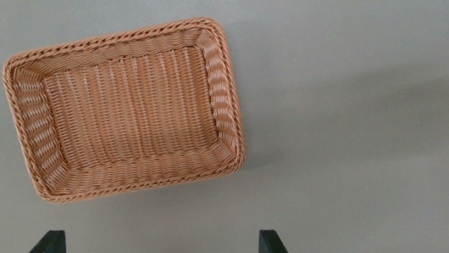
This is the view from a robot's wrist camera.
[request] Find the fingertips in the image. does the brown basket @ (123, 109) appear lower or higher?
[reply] higher
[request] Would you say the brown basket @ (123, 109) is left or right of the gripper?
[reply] left
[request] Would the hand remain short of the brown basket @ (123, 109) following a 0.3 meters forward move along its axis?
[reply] yes
